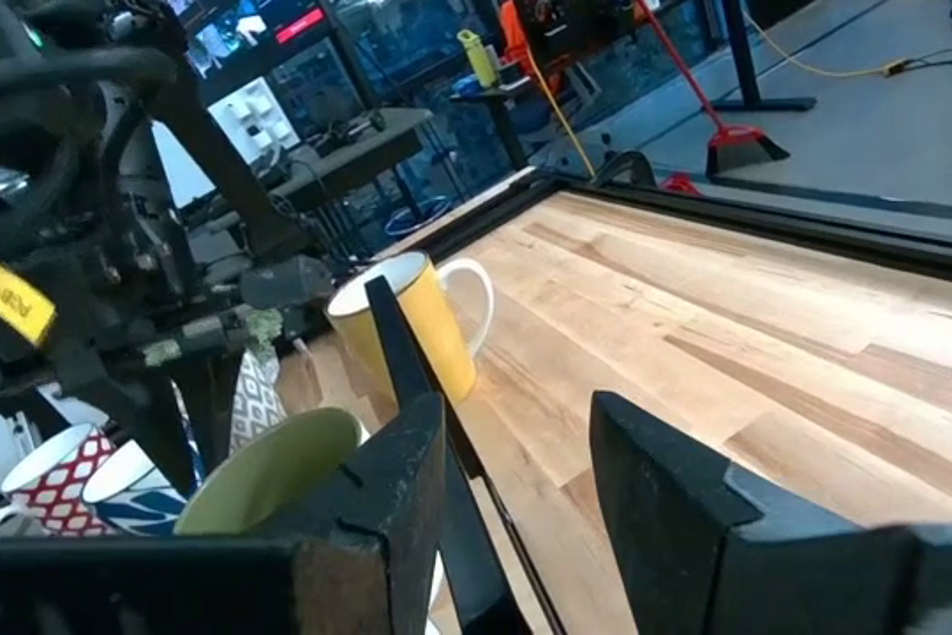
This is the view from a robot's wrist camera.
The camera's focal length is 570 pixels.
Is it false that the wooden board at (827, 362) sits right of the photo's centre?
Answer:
no
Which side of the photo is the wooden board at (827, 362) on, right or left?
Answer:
right
